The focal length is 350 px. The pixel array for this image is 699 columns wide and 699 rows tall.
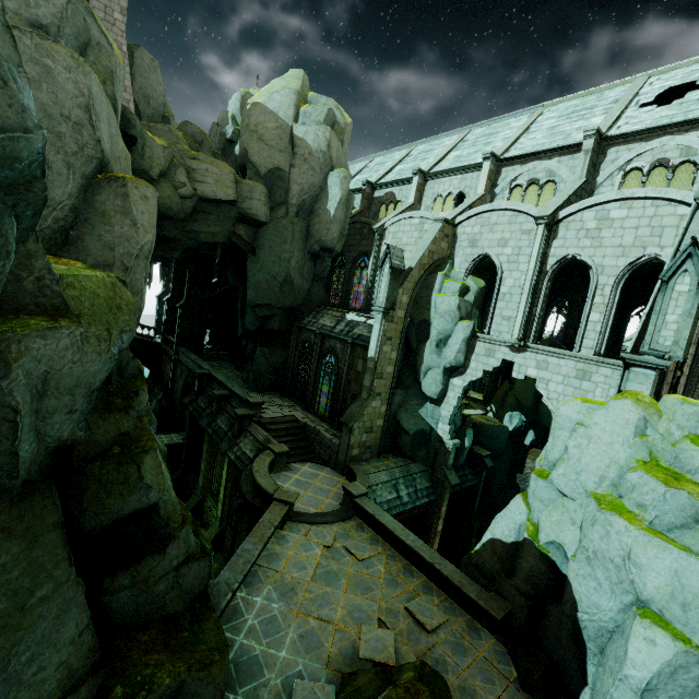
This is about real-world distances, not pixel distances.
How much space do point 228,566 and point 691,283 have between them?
53.3 feet

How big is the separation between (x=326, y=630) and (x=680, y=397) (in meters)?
12.2

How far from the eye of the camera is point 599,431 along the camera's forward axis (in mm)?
10648

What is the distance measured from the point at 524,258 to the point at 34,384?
64.9 ft

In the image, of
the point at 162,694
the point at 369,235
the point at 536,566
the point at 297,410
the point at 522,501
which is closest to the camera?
the point at 162,694

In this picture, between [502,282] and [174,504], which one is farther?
[502,282]

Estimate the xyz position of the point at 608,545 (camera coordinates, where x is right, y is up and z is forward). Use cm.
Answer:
(649, -491, 875)

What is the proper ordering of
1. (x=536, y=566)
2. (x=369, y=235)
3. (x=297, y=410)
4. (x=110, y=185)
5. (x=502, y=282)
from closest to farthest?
(x=110, y=185), (x=536, y=566), (x=502, y=282), (x=297, y=410), (x=369, y=235)

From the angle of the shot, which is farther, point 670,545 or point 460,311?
point 460,311

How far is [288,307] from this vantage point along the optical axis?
25.9m

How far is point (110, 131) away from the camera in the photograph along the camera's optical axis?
11.0 m

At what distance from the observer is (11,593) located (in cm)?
603

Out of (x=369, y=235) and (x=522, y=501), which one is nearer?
(x=522, y=501)

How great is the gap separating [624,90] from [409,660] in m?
31.2

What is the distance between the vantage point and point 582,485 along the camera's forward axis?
35.0 feet

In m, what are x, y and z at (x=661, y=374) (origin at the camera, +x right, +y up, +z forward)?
(9.19, -0.72, 10.30)

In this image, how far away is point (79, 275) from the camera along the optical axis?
7.85 m

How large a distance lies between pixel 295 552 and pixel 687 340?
14.4m

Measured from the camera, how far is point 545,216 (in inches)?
656

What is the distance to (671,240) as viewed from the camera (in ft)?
45.7

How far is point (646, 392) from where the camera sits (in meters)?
10.4

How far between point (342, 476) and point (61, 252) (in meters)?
16.0

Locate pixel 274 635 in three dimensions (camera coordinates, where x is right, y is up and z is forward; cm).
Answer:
(-211, -805, 985)
